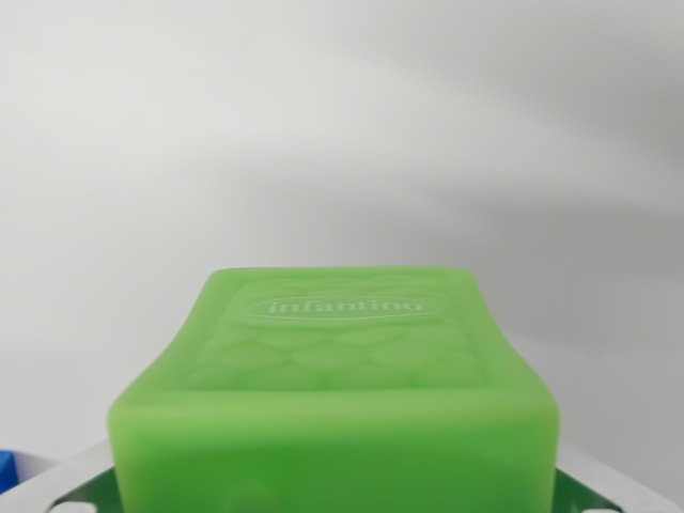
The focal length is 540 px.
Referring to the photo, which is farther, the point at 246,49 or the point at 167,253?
the point at 167,253

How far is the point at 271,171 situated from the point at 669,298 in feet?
0.597

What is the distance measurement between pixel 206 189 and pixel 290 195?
35mm

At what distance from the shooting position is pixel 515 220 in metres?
0.230

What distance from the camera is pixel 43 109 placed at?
0.217m

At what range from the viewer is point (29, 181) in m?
0.225

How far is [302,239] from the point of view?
0.232 m

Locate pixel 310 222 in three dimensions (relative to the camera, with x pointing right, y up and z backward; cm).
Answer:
(-1.7, 1.5, -23.0)

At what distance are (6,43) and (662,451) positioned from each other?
337 mm

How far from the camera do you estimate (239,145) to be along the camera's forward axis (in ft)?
0.725

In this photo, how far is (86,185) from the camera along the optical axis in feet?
0.739

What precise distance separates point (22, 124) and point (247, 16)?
0.100 meters

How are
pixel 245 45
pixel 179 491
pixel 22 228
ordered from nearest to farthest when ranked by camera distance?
pixel 179 491 → pixel 245 45 → pixel 22 228

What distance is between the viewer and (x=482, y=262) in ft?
0.772

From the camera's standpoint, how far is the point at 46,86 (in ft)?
0.703

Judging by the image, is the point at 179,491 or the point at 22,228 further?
the point at 22,228

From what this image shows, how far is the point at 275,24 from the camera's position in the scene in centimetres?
20.8

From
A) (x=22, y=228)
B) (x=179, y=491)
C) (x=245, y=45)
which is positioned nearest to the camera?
(x=179, y=491)

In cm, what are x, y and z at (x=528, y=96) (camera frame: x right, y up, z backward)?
(7.0, 6.4, -21.6)

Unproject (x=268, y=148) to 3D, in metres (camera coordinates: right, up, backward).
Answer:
(-0.034, 0.045, -0.221)

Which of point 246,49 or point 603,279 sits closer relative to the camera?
point 246,49

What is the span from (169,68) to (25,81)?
2.25 inches

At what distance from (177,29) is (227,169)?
0.055 meters
